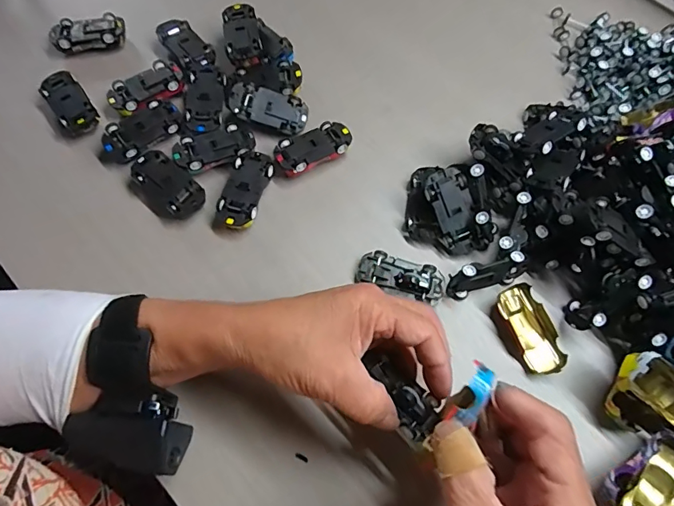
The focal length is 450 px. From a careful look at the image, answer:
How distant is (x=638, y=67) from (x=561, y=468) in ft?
1.24

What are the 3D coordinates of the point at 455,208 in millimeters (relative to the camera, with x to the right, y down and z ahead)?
(90, -34, 342)

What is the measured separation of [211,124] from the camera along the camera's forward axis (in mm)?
376

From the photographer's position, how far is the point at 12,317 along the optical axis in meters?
0.27

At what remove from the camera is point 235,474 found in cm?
28.8

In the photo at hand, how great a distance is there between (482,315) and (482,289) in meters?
0.02

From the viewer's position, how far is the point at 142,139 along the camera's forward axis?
1.188 feet

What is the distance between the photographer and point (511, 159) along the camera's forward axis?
0.35 m

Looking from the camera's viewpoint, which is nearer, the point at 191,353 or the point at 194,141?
the point at 191,353

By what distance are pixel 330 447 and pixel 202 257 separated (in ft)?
0.55

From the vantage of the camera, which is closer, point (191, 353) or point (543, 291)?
point (191, 353)

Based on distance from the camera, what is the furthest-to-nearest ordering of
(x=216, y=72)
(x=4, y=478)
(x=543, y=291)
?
(x=216, y=72)
(x=543, y=291)
(x=4, y=478)

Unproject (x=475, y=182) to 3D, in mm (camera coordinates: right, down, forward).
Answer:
(106, -54, 346)

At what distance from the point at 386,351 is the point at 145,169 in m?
0.23

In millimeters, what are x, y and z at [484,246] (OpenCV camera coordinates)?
(117, -5, 358)

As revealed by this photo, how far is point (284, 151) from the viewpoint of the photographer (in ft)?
1.20

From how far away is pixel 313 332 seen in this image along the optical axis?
0.794ft

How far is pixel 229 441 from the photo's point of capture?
0.29m

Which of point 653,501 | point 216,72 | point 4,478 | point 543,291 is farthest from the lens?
point 216,72

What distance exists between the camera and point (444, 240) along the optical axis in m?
0.35

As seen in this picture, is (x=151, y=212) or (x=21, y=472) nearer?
(x=21, y=472)

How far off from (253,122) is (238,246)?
106mm

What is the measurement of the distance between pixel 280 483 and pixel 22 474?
0.14 m
